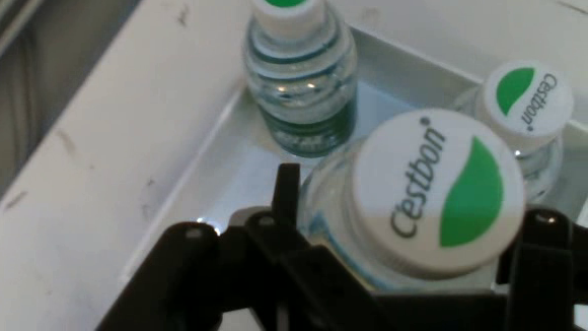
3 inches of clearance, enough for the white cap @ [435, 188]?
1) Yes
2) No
1)
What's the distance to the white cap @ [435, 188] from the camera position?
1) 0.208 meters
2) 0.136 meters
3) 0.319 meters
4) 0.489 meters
2)
